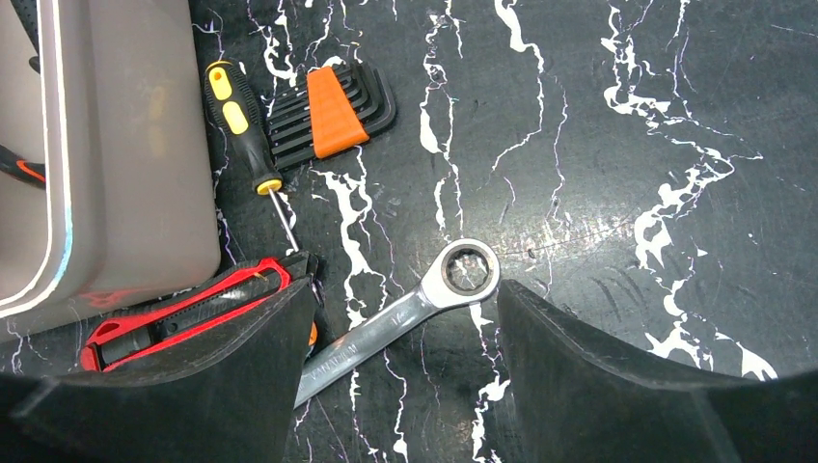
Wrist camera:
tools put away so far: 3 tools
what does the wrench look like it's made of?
it looks like it's made of shiny metal.
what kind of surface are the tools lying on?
a black marble-look surface with white veins
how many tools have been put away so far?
3 tools
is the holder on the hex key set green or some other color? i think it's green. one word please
orange
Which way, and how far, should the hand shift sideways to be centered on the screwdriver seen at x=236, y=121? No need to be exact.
95mm left
